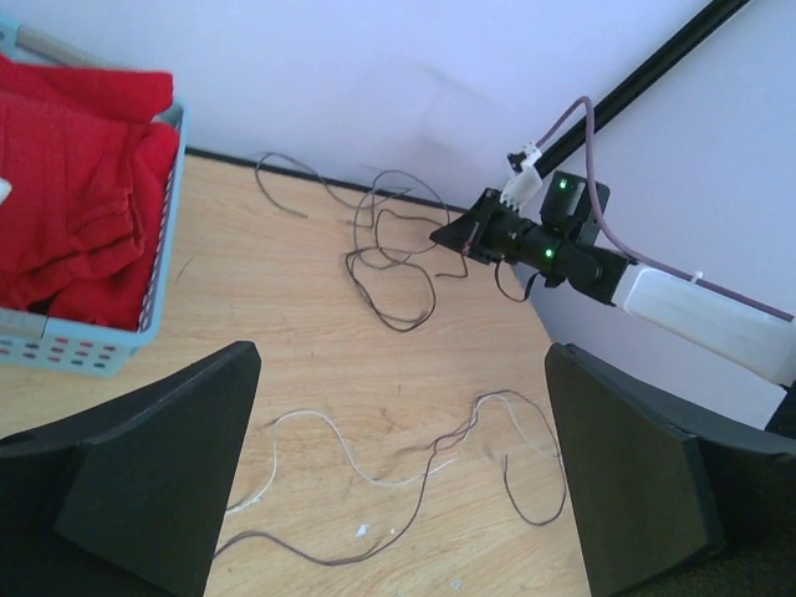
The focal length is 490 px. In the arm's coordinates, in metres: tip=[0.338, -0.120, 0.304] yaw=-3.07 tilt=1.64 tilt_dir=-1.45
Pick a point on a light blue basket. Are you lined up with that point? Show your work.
Light blue basket: pixel (34, 341)
Going straight down, the gripper lands at: (129, 583)
Offset right in the picture ≈ -0.117 m
Offset up in the picture ≈ 0.115 m
Picture right, in the arm's axes = (cos(yaw), sin(yaw)) = (cos(-3.07), sin(-3.07)) = (-0.997, -0.072)
Picture up, in the arm's axes = (-sin(yaw), cos(yaw)) = (0.072, -0.997)
Move = offset right * picture right + offset up * picture up = -0.117 * (-0.997, -0.072) + 0.115 * (0.072, -0.997) = (0.125, -0.106) m
Goal = tip + move = (0.338, -0.120) + (0.125, -0.106) = (0.463, -0.226) m
Distance to move = sqrt(0.125^2 + (-0.106)^2) = 0.164 m
Lined up (within 0.02 m)? 0.164 >= 0.02, so no
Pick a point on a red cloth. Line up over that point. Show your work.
Red cloth: pixel (87, 158)
Going straight down, the gripper lands at: (129, 583)
Offset right in the picture ≈ -0.159 m
Offset up in the picture ≈ 0.283 m
Picture right, in the arm's axes = (cos(yaw), sin(yaw)) = (cos(-3.07), sin(-3.07)) = (-0.997, -0.072)
Picture up, in the arm's axes = (-sin(yaw), cos(yaw)) = (0.072, -0.997)
Move = offset right * picture right + offset up * picture up = -0.159 * (-0.997, -0.072) + 0.283 * (0.072, -0.997) = (0.179, -0.271) m
Goal = tip + move = (0.338, -0.120) + (0.179, -0.271) = (0.517, -0.391) m
Distance to move = sqrt(0.179^2 + (-0.271)^2) = 0.325 m
Lined up before moving (within 0.02 m)? 0.325 >= 0.02, so no
